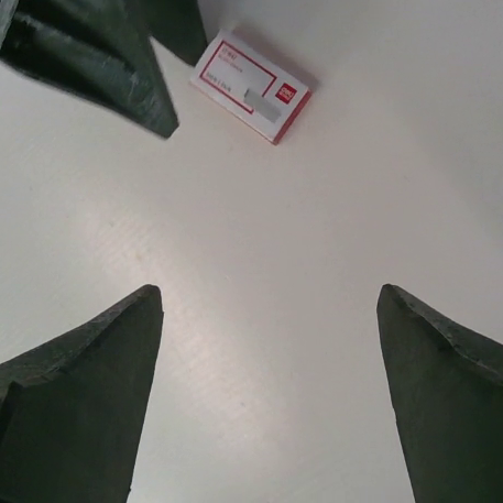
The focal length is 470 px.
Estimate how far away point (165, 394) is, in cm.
31.9
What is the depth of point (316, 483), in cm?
29.4
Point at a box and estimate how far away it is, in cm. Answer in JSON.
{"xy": [252, 86], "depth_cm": 29.2}
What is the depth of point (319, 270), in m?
0.289
